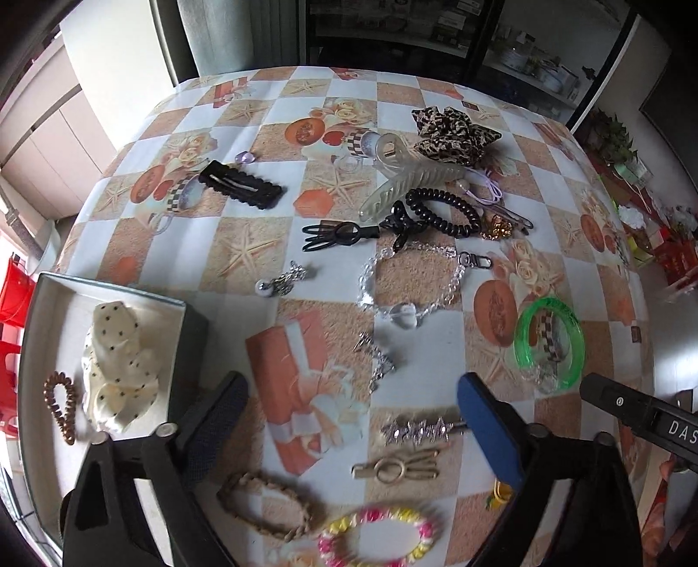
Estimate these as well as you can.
Locate a checkered tablecloth with one point. Return JSON.
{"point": [244, 244]}
Find a black snap clip and give the pixel. Return JSON.
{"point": [241, 184]}
